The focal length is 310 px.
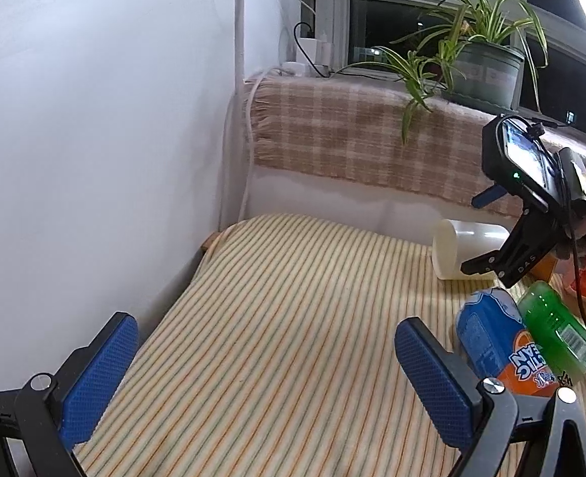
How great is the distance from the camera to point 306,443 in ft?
0.614

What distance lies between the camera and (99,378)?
72mm

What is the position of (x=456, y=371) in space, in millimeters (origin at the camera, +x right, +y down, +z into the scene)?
(48, 38, 75)

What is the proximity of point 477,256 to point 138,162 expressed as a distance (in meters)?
0.376

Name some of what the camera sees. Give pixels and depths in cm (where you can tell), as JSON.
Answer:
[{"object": "green bottle", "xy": [557, 324]}, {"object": "checked blanket", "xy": [363, 137], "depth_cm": 39.5}, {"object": "cloth", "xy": [262, 314], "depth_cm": 29.7}, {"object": "cup", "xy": [467, 247], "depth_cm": 31.4}, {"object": "white wall", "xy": [35, 137], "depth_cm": 15.2}, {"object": "potted plant", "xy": [485, 61], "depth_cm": 35.9}]

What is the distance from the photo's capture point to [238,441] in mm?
184

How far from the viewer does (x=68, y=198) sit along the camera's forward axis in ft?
0.649

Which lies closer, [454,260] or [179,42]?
[179,42]

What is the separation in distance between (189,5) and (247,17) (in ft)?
0.451

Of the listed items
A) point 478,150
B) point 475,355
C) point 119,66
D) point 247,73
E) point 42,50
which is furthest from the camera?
point 247,73

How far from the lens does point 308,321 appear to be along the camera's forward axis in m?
0.293

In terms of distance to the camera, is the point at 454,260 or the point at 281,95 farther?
the point at 281,95

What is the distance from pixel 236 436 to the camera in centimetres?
18.8

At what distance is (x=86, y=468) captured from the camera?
0.138 metres

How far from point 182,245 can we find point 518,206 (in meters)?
0.476

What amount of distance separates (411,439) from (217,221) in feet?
1.252

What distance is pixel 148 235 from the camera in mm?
309

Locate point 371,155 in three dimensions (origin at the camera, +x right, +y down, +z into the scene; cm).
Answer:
(10.8, -11.2, 40.4)
